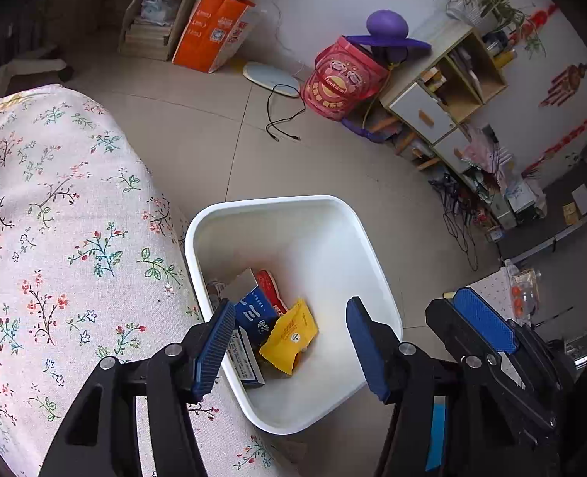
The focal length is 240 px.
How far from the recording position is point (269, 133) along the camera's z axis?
71.6cm

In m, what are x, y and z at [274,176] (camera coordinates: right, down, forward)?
(-0.051, -0.172, 0.646)

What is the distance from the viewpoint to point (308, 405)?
190 millimetres

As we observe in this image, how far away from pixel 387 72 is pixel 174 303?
1.064m

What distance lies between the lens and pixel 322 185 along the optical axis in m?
0.731

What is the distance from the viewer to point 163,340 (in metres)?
0.146

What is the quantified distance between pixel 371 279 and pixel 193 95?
75.0 centimetres

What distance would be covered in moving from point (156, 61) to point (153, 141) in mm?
479

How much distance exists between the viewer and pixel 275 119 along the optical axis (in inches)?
29.97

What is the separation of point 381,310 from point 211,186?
45.1 centimetres

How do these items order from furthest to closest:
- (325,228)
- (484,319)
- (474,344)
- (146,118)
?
(146,118)
(325,228)
(484,319)
(474,344)

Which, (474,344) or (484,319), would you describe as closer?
(474,344)

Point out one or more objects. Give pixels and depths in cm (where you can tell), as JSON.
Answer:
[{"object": "red wrapper", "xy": [270, 284], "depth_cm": 45.0}, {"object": "floral cloth", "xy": [63, 228]}, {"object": "yellow snack packet", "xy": [291, 334], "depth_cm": 33.9}, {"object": "white bin", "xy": [356, 228], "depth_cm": 30.6}, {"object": "blue packet", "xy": [254, 311], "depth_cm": 30.0}]

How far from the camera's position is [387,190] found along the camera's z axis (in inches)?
37.31

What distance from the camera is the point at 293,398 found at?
0.725ft

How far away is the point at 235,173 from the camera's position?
1.912 feet

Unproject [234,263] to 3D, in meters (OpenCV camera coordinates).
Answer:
(-0.077, 0.032, 0.302)

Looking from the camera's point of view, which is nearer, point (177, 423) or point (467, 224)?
point (177, 423)
